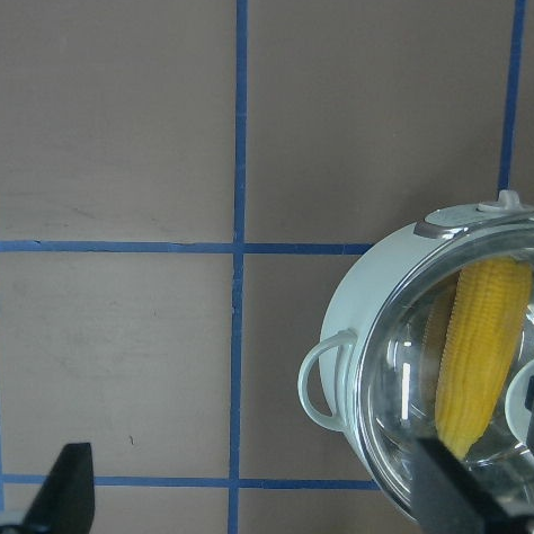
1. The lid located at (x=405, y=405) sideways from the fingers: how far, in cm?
right by 16.0
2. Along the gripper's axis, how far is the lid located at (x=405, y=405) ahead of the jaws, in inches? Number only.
11.2
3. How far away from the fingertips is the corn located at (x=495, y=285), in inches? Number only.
12.4
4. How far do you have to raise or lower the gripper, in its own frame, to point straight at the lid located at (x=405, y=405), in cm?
down by 9.5
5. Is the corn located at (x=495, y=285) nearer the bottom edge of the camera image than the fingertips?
no
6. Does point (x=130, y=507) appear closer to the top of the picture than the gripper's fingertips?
no
